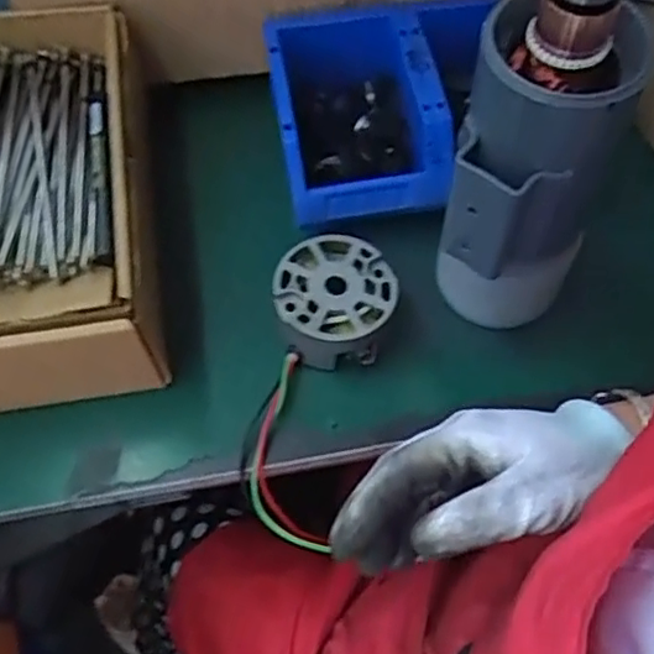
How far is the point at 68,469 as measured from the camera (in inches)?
18.36

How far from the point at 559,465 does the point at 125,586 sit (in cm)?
86.5

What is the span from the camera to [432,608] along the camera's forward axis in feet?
1.46

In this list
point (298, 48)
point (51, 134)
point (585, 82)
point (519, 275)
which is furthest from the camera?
point (298, 48)

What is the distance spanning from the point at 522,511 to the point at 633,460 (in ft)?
0.18

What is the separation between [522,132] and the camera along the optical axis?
355mm

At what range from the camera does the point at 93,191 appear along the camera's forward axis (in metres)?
0.47

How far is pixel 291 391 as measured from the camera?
485 mm

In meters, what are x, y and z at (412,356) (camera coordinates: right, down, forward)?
(0.060, 0.021, 0.512)

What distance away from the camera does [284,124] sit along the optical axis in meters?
0.50

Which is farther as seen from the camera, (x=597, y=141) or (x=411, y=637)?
(x=411, y=637)

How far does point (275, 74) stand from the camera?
536mm

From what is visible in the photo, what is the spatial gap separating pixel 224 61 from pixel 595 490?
422mm

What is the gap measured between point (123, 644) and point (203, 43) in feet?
2.73

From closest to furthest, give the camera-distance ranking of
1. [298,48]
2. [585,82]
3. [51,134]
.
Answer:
[585,82]
[51,134]
[298,48]

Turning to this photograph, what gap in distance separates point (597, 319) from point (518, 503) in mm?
339

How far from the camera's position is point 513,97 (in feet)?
1.11

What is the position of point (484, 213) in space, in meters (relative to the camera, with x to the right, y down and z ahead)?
(0.084, -0.061, 0.392)

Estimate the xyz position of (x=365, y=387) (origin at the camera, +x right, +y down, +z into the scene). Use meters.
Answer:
(0.026, 0.041, 0.502)

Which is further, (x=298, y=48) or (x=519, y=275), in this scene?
(x=298, y=48)

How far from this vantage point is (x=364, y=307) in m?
0.47

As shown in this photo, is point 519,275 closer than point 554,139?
No

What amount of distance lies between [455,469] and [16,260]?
294 mm
